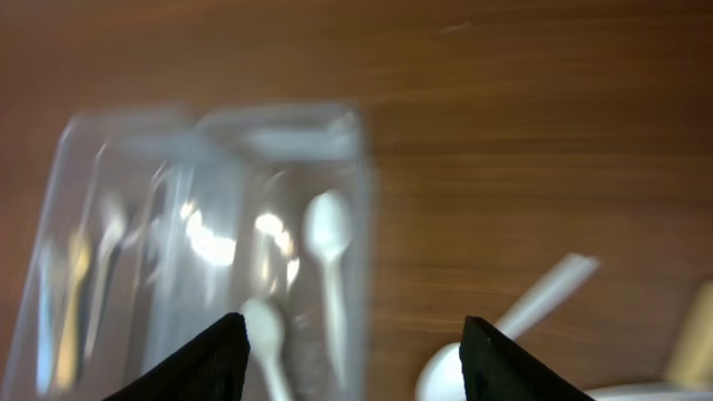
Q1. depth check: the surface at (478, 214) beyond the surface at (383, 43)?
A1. no

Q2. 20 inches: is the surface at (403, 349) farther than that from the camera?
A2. no

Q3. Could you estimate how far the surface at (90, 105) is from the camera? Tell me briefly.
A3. Roughly 17.0 inches.

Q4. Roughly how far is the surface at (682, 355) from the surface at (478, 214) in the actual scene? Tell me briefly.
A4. That's roughly 6.5 inches.

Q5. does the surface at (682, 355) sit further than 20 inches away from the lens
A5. no

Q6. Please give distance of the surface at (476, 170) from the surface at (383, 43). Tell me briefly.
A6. Roughly 6.1 inches.

